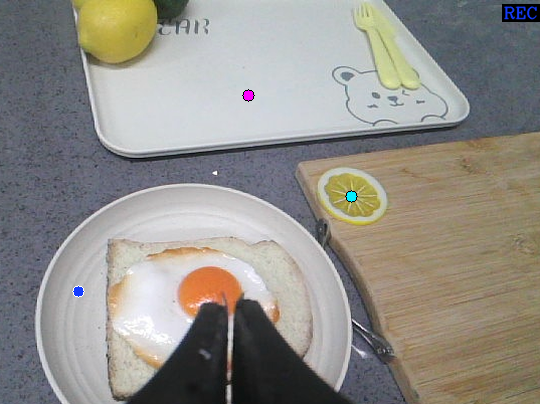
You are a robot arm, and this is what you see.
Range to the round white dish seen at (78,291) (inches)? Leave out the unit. 13.0
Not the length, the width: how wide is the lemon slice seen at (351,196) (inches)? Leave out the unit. 2.3
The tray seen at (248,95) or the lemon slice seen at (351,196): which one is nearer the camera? lemon slice
